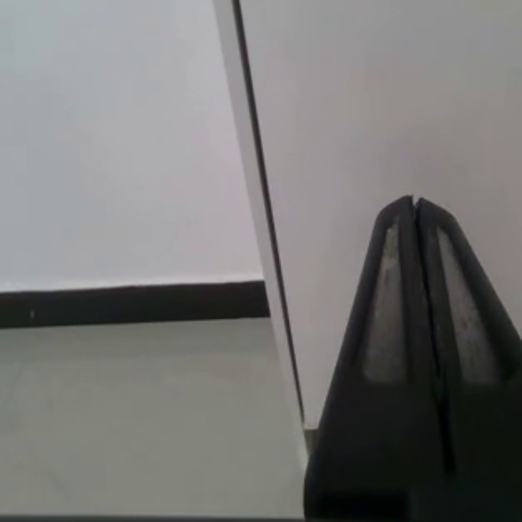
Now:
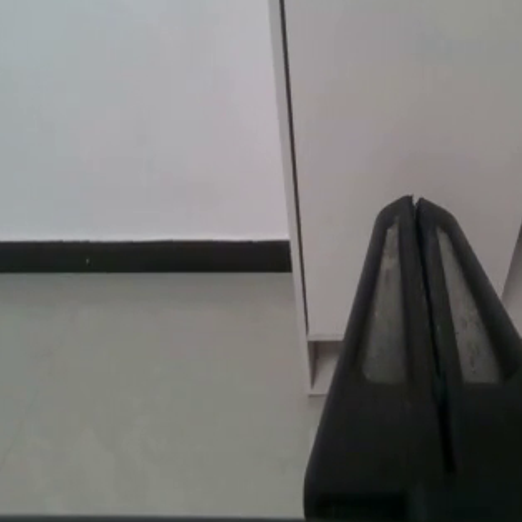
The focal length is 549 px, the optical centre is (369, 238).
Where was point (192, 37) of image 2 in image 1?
[130, 29]
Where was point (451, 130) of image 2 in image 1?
[503, 151]
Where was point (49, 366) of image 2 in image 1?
out of view
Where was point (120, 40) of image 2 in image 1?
[36, 37]
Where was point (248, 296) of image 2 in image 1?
[231, 352]
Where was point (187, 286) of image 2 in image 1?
[156, 341]
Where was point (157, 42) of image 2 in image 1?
[85, 37]
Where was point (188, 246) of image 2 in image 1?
[155, 293]
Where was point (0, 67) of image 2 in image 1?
out of view
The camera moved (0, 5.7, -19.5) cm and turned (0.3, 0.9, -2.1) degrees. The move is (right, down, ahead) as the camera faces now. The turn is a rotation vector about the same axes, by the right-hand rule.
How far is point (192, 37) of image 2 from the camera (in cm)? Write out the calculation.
In image 1: (130, 29)
Lens distortion: small
With the camera's turn undone = (130, 29) rotated by (-0.3, -0.9, 2.1) degrees = (128, 22)
Shift in x = 128 - 192 = -64 px
Pixels from centre = 128 - 369 = -241 px
Depth = (focal length * move right - pixels from centre * move ahead) / shift = (549 * 0 - (-241) * (-19.5)) / (-64) = (0 - 4699.5) / (-64) = -4699.5 / (-64) = 73.4 cm
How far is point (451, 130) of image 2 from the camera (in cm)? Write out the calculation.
In image 1: (503, 151)
Lens distortion: small
With the camera's turn undone = (503, 151) rotated by (-0.3, -0.9, 2.1) degrees = (497, 159)
Shift in x = 497 - 451 = 46 px
Pixels from centre = 497 - 369 = 128 px
Depth = (focal length * move right - pixels from centre * move ahead) / shift = (549 * 0 - 128 * (-19.5)) / 46 = (0 - (-2496)) / 46 = 2496 / 46 = 54.3 cm
